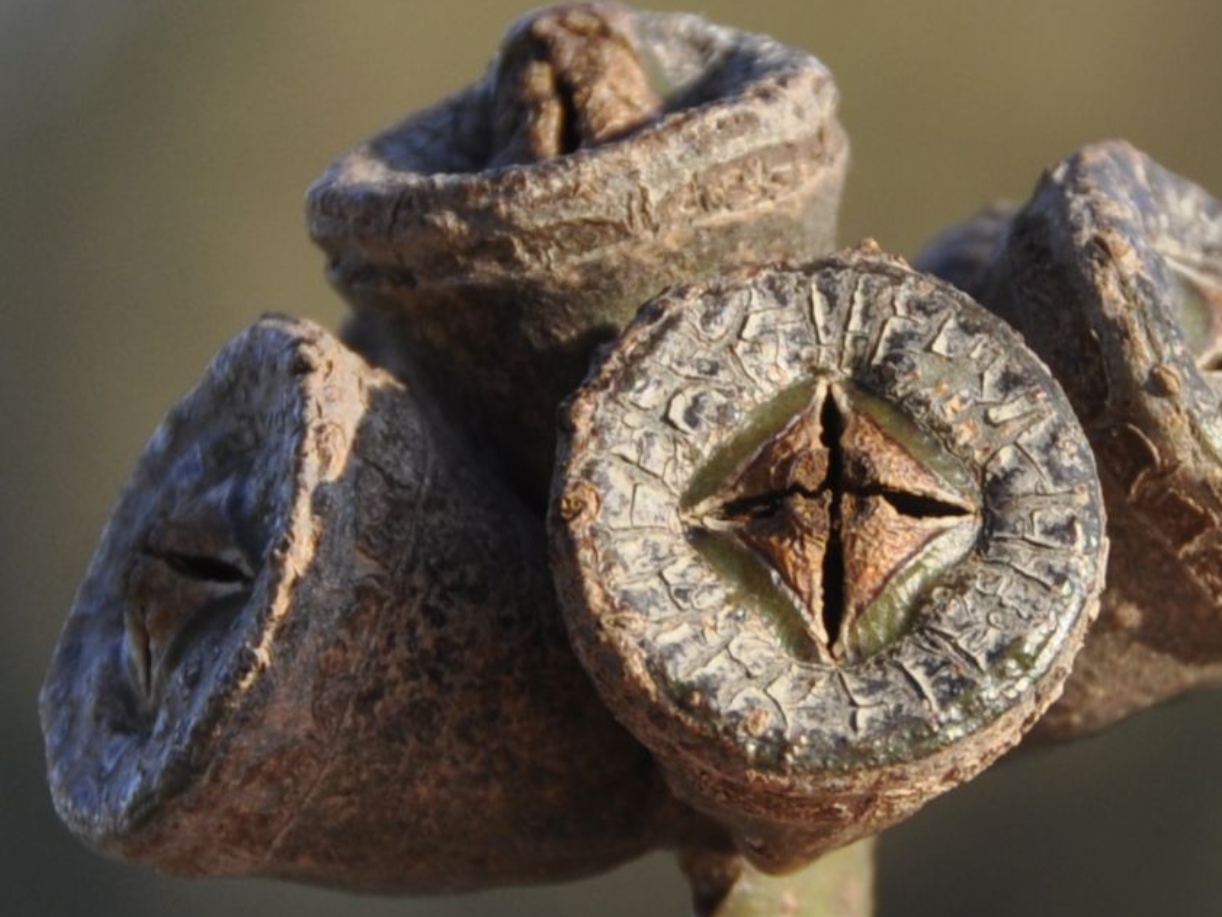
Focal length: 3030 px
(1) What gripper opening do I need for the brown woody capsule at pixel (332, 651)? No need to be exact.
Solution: 0.01 m
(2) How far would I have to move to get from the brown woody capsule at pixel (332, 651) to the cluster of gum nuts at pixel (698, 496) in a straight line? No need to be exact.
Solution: 0.01 m
